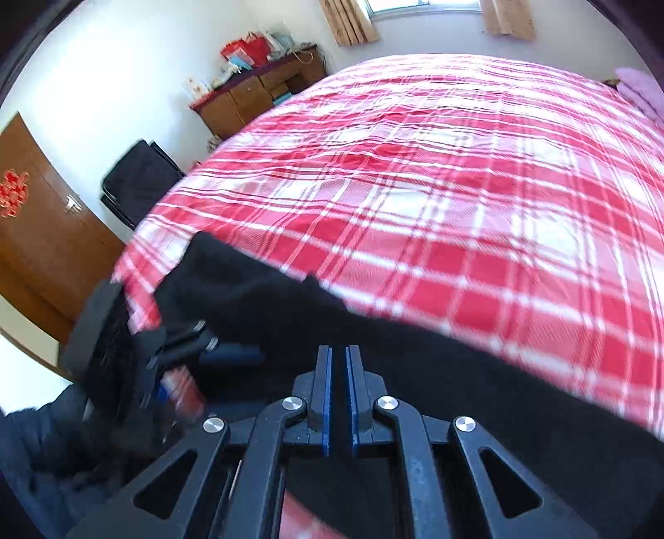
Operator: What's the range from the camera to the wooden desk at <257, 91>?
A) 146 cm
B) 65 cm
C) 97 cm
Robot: A)
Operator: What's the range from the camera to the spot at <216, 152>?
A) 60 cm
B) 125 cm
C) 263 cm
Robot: A)
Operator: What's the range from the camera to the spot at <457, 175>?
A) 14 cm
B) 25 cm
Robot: B)
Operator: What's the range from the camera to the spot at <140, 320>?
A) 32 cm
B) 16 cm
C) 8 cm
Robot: A)
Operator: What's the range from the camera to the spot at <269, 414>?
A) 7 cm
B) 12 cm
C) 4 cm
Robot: A)
